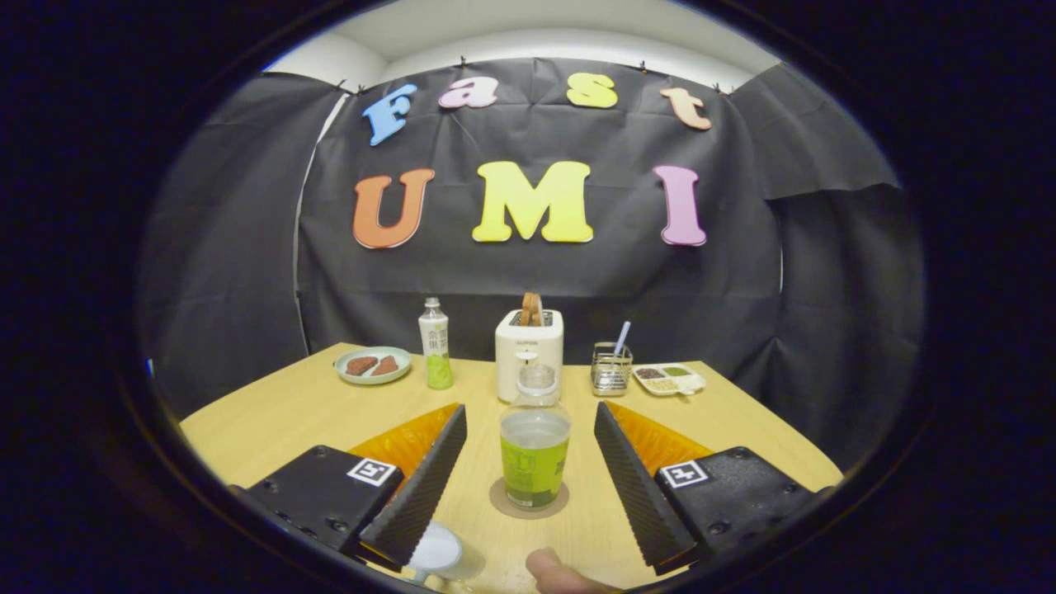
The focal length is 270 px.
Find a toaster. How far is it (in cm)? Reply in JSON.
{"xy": [530, 345], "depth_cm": 46.0}
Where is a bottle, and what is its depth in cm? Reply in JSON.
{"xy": [533, 421], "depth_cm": 18.8}
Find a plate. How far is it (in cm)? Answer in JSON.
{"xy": [379, 351], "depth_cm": 63.6}
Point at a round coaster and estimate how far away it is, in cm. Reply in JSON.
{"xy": [497, 493], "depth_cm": 23.4}
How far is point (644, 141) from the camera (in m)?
0.658
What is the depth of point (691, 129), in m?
0.614
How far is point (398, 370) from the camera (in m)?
0.536
